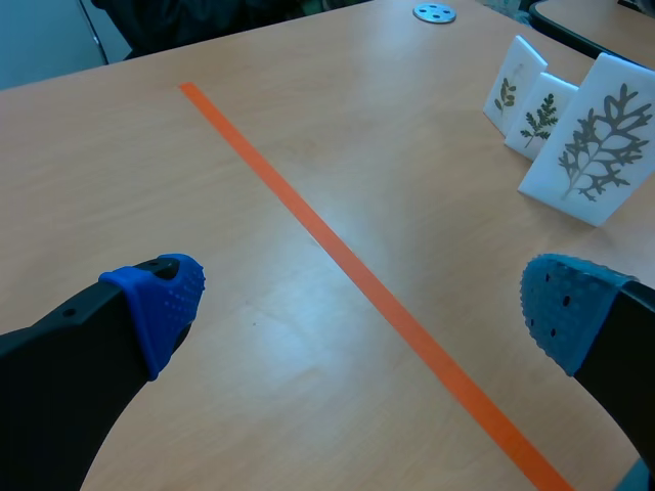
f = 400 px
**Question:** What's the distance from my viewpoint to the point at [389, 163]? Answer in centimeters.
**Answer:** 43.8

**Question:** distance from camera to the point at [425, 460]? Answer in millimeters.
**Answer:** 265

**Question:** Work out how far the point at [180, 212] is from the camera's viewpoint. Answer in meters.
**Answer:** 0.380

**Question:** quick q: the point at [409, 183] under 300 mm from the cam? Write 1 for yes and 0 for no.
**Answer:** 0

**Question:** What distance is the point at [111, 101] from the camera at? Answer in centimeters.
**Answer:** 47.4

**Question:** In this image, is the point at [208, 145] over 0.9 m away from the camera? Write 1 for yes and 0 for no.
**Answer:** 0

